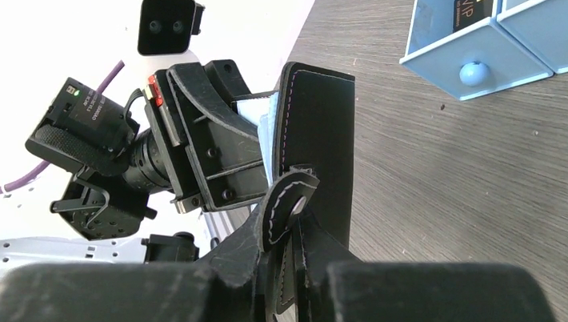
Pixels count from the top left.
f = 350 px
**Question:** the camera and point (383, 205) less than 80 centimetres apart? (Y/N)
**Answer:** Y

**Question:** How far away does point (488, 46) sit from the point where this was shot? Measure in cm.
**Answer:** I'd estimate 22.6 centimetres.

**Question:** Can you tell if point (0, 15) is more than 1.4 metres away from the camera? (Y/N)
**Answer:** N

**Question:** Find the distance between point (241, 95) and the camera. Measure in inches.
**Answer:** Roughly 9.4 inches.

